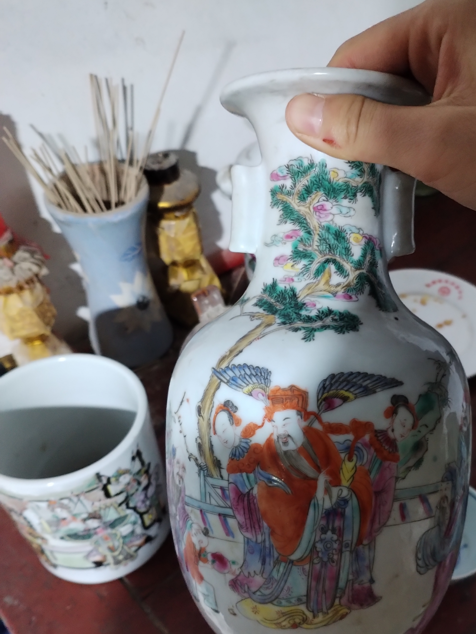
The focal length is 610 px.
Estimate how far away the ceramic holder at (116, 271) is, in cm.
65.3
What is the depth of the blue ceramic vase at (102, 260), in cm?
65.3
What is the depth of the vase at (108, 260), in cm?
65.3
